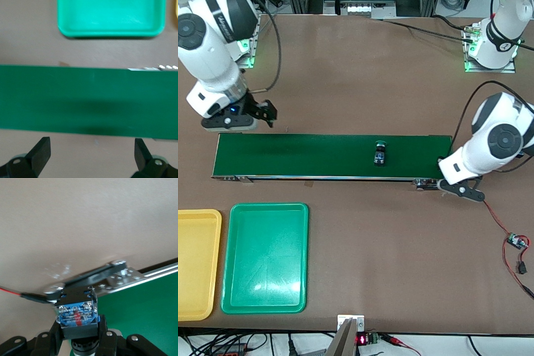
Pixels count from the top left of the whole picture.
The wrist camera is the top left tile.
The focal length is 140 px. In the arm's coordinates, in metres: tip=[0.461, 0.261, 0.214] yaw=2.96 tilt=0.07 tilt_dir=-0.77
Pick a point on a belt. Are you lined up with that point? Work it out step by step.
Belt: at (88, 100)
Where the gripper would land: (101, 112)
Offset right in the image ≈ -0.029 m
Offset up in the image ≈ 0.025 m
Image right, in the arm's axes = (cos(yaw), sin(yaw)) = (cos(2.96), sin(2.96)) = (-0.984, 0.181)
Image up, in the arm's axes = (-sin(yaw), cos(yaw)) = (-0.181, -0.984)
Move = offset right * image right + offset up * image up = -0.029 * (-0.984, 0.181) + 0.025 * (-0.181, -0.984) = (0.024, -0.030) m
Goal = tip + move = (0.461, 0.261) + (0.024, -0.030) = (0.485, 0.231) m
Distance to move = sqrt(0.024^2 + (-0.030)^2) = 0.038 m
Lined up (within 0.02 m)? 0.038 >= 0.02, so no
